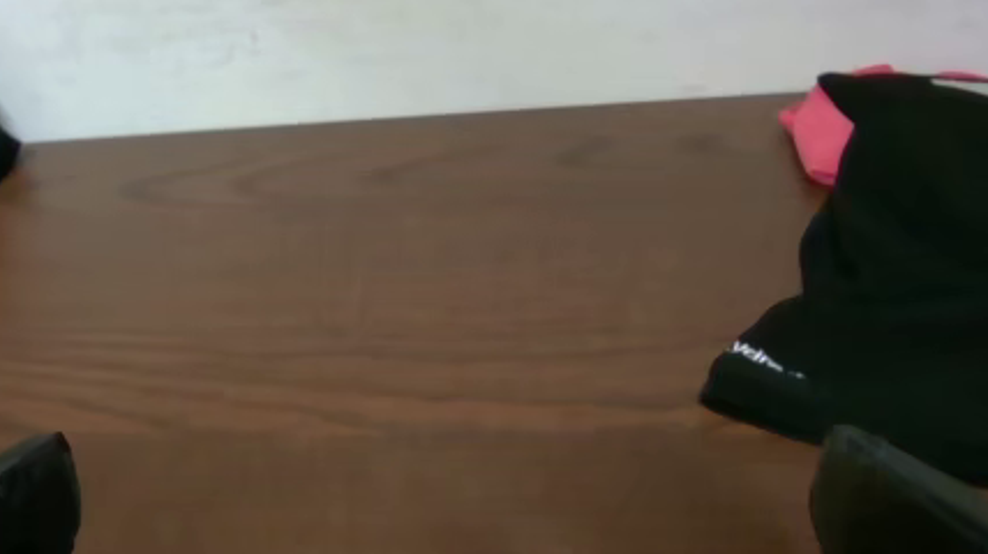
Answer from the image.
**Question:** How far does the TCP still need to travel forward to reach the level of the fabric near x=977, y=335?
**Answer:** Something like 20 cm.

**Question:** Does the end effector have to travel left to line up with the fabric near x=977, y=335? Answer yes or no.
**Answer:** no

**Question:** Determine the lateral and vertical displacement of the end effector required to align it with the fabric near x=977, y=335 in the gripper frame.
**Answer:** Shift 23 cm to the right and 11 cm down.

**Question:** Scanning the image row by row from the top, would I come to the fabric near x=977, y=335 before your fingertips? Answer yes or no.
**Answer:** Yes.

